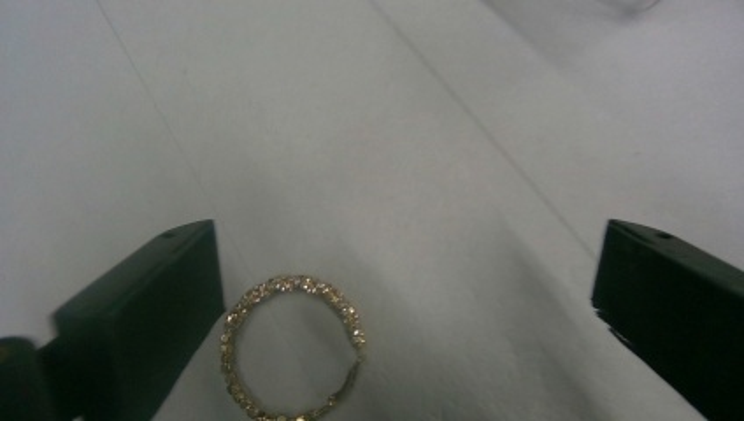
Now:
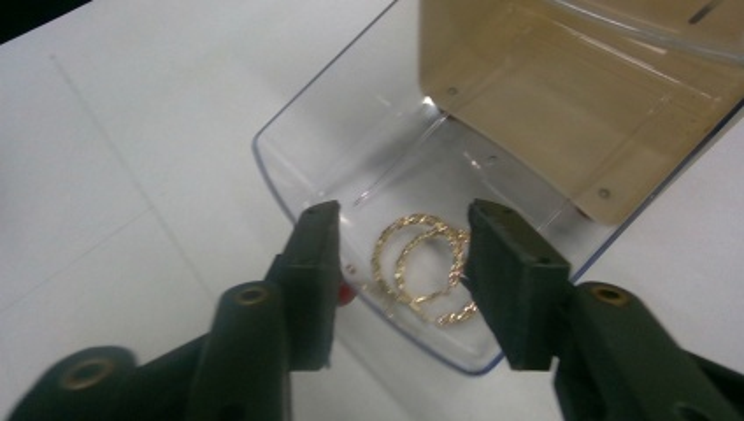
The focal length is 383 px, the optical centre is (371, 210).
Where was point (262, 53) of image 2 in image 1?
out of view
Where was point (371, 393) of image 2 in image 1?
[502, 37]
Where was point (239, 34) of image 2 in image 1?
out of view
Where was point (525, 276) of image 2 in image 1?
on the gripper
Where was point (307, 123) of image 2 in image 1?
out of view
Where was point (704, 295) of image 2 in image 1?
out of view
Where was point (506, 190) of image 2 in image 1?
out of view
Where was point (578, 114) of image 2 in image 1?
out of view
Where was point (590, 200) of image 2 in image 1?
out of view
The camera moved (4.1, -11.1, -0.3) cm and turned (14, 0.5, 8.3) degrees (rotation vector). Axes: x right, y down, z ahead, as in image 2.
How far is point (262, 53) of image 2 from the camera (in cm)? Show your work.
Same point in image 1: out of view, so can't triangulate
Depth by eye ≈ 27.1 cm
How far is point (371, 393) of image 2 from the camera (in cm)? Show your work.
Same point in image 1: (502, 37)
Lens distortion: small
With the camera's turn undone = (502, 37) rotated by (-14, -0.5, -8.3) degrees = (470, 125)
Disparity in y = 125 − 393 = -268 px
Pixels from centre = 125 − 210 = -85 px
Depth = (focal length × move down − pixels from centre × move ahead) ÷ disparity = (383 × (-11.1) − (-85) × (-0.3)) ÷ (-268) = (-4251.3 − 25.5) ÷ (-268) = -4276.8 ÷ (-268) = 16.0 cm
